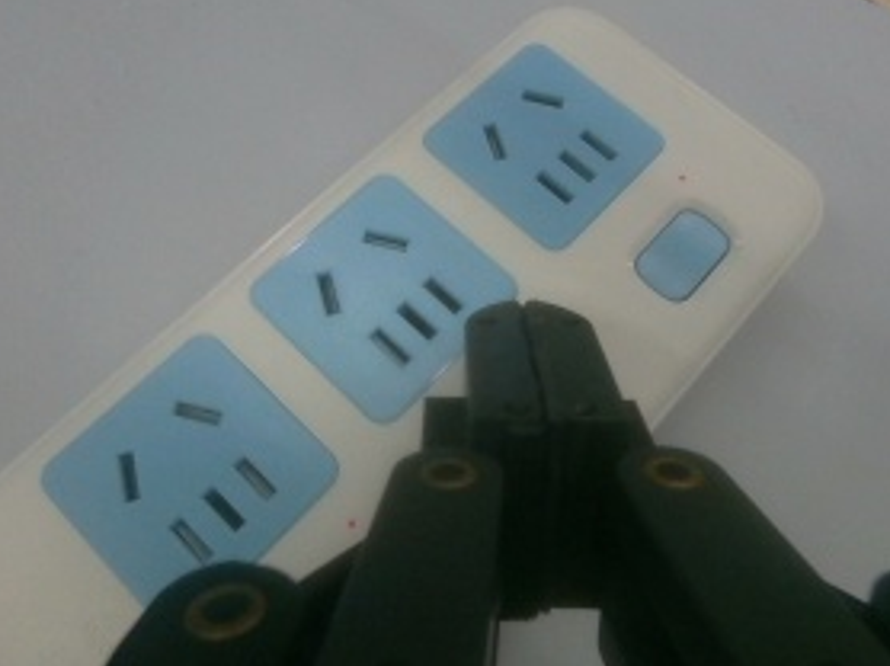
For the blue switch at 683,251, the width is 11 mm.
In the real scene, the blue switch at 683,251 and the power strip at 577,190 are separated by 22 mm, point to point.
